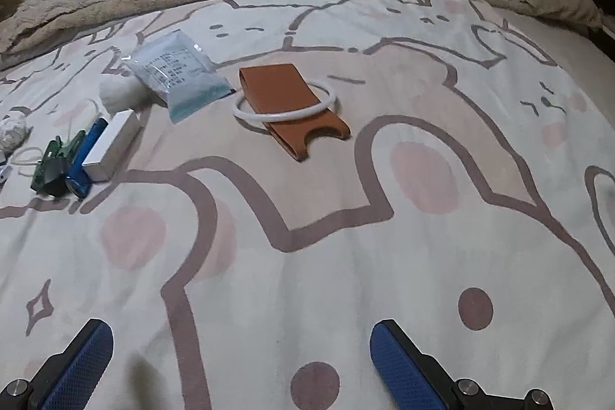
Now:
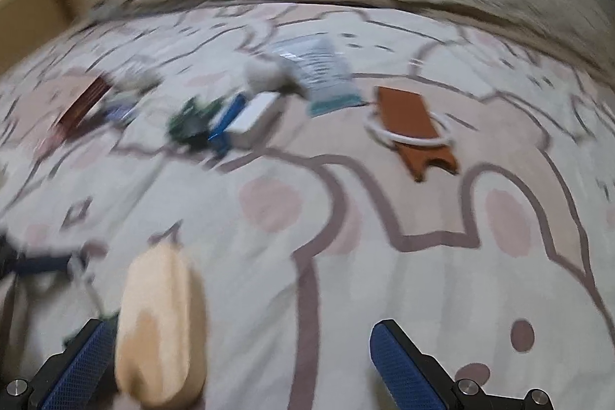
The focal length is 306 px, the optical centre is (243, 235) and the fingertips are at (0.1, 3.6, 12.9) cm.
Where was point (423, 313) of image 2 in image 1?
[334, 321]
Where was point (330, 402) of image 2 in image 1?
out of view
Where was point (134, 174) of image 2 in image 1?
[9, 237]
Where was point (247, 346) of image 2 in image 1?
out of view
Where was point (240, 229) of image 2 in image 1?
[104, 274]
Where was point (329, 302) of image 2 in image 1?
[207, 338]
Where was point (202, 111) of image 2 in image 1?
[65, 149]
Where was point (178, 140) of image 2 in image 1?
[44, 189]
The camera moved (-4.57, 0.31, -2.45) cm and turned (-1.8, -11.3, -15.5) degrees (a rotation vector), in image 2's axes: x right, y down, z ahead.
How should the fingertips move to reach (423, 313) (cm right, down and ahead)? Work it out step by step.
In image 1: (334, 321)
Lens distortion: too large to triangulate
Depth ≈ 13.7 cm
Right of the camera ≈ 9.5 cm
Down from the camera ≈ 4.1 cm
Offset = (right, down, depth) − fingertips = (9.5, 4.1, 13.7) − (0.1, 3.6, 12.9) = (9.4, 0.5, 0.8) cm
Between the fingers? no
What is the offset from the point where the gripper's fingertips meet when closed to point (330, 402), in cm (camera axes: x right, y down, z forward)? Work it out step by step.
In image 1: out of view, so can't triangulate
Depth ≈ 12.2 cm
Right of the camera ≈ 4.1 cm
Down from the camera ≈ 7.8 cm
Offset = (right, down, depth) − fingertips = (4.1, 7.8, 12.2) − (0.1, 3.6, 12.9) = (4.0, 4.2, -0.7) cm
Between the fingers? no
